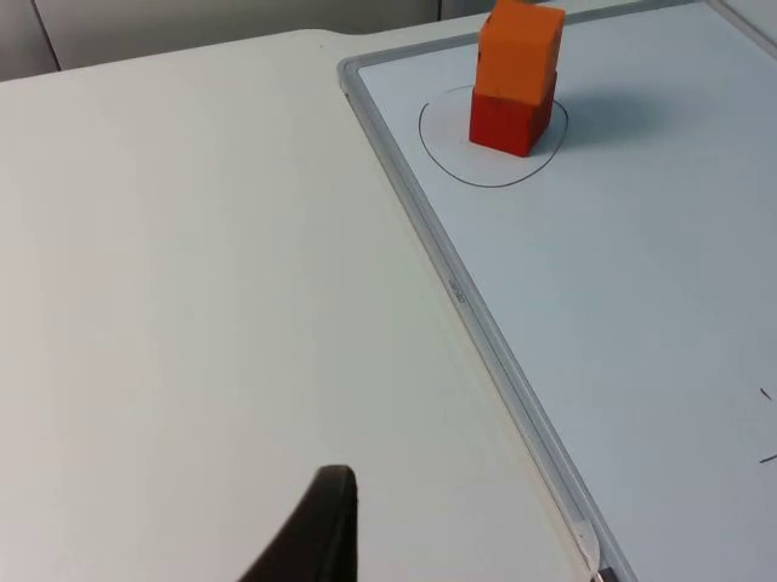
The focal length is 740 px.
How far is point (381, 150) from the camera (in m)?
0.61
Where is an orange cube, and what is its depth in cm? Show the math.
Position in the image: (519, 45)
Opposite edges: (479, 44), (557, 58)
Span in pixels = √((557 − 479)² + (58 − 44)²) = 79 px
True span ≈ 5.7 cm
Distance from the camera = focal length × true span ÷ span in pixels = 740 × 5.7 ÷ 79 = 53.4 cm
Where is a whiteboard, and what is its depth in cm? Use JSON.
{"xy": [622, 267], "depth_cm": 51.6}
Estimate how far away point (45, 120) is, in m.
0.65
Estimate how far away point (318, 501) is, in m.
0.10
